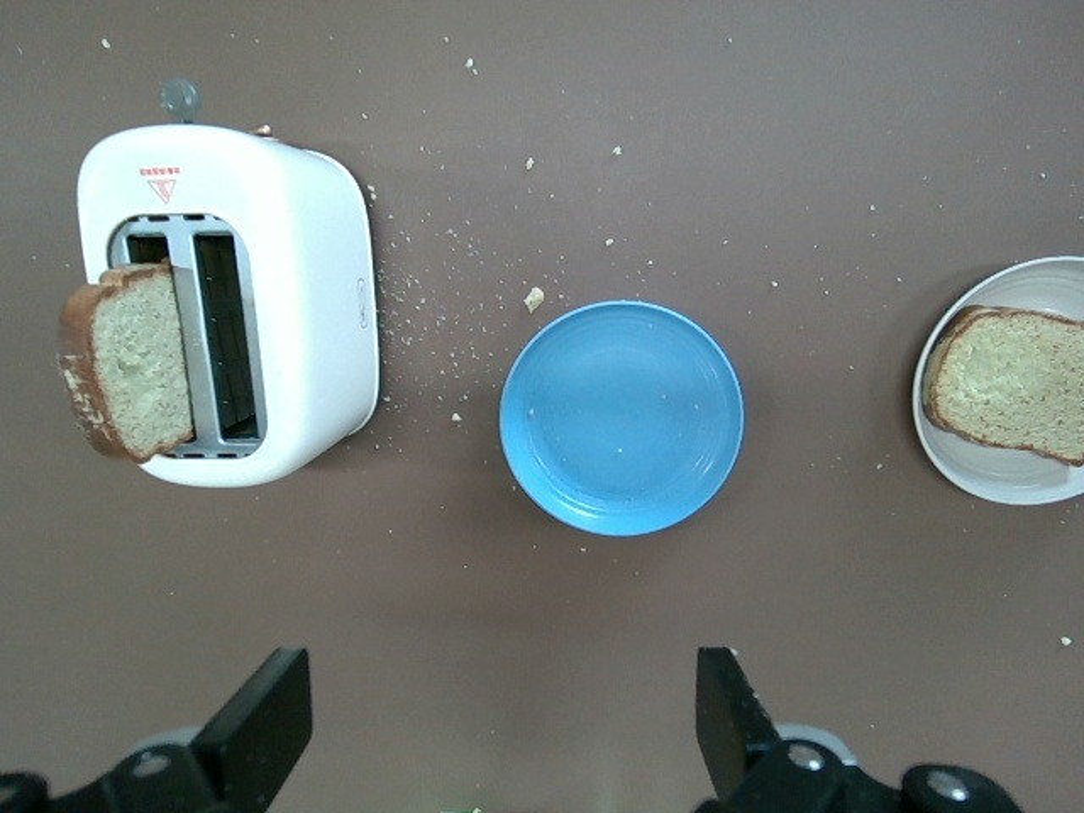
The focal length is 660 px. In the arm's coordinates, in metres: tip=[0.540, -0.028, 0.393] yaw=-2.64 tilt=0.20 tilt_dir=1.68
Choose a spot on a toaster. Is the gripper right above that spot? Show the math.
Toaster: at (297, 305)
Spot straight below the gripper: (570, 362)
Gap right in the picture ≈ -0.161 m
Gap up in the picture ≈ 0.064 m
Picture right, in the arm's axes = (cos(yaw), sin(yaw)) = (cos(-2.64), sin(-2.64)) = (-0.877, -0.481)
Picture up, in the arm's axes = (-sin(yaw), cos(yaw)) = (0.481, -0.877)
Move = gap right × picture right + gap up × picture up = -0.161 × (-0.877, -0.481) + 0.064 × (0.481, -0.877) = (0.172, 0.021) m
New position = tip + move = (0.540, -0.028) + (0.172, 0.021) = (0.712, -0.007) m
Length of the move = √(0.172² + 0.021²) = 0.173 m
Lined up (within 0.02 m)? 0.173 ≥ 0.02, so no
